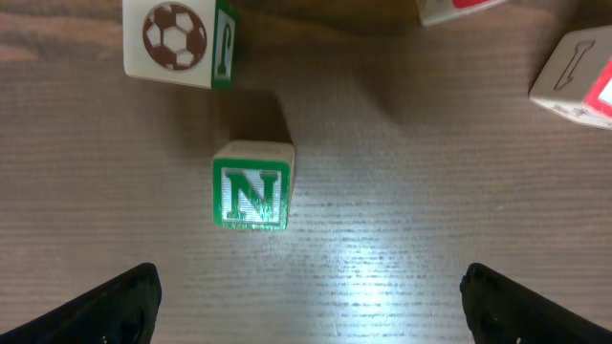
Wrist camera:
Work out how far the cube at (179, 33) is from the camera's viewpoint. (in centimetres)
10.2 cm
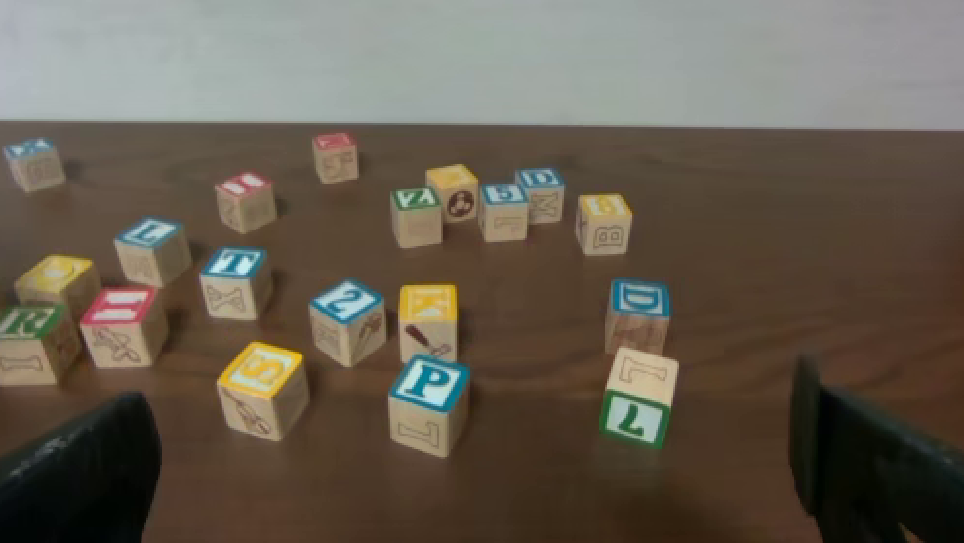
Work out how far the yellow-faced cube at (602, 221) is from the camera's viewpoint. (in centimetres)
42.5 cm
